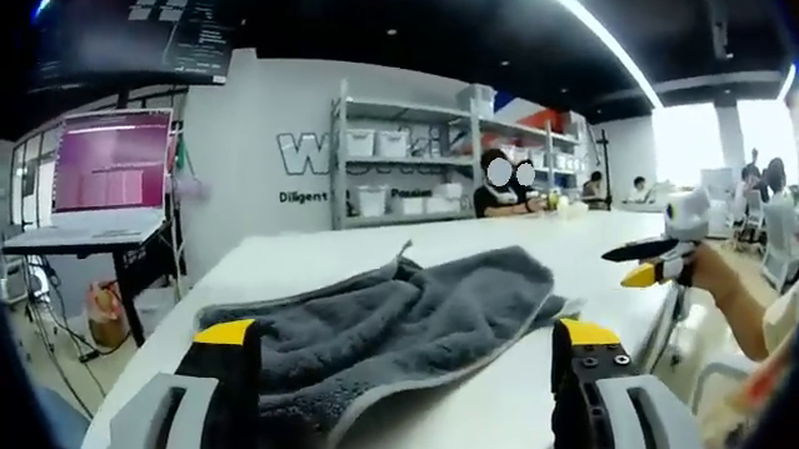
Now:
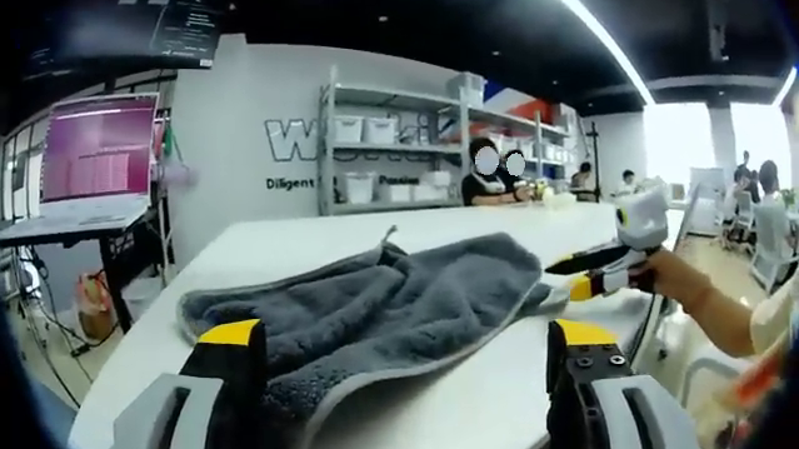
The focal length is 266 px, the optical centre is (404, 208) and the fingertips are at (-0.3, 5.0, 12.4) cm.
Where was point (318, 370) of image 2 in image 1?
[341, 382]
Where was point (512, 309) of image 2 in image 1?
[525, 321]
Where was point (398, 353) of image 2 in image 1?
[416, 366]
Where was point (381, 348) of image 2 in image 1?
[401, 361]
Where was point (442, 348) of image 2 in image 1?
[457, 360]
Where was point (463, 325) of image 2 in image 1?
[478, 338]
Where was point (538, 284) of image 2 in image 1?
[551, 296]
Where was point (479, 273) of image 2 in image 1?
[494, 286]
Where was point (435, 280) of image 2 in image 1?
[451, 295]
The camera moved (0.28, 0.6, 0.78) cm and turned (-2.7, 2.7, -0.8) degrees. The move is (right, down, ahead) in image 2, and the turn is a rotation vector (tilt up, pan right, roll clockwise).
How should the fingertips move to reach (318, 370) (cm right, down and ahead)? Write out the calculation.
Match in image 1: (341, 382)
Lens distortion: too large to triangulate
Depth by eye ≈ 13.4 cm
Right of the camera ≈ -5.2 cm
Down from the camera ≈ 9.9 cm
Offset = (right, down, depth) - fingertips = (-5.2, 9.9, 13.4) - (-0.3, 5.0, 12.4) = (-4.9, 4.9, 1.0) cm
Between the fingers? no
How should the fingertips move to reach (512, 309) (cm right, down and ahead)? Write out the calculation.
Match in image 1: (525, 321)
Lens distortion: too large to triangulate
Depth by eye ≈ 26.1 cm
Right of the camera ≈ 11.9 cm
Down from the camera ≈ 11.2 cm
Offset = (right, down, depth) - fingertips = (11.9, 11.2, 26.1) - (-0.3, 5.0, 12.4) = (12.2, 6.2, 13.7) cm
Between the fingers? no
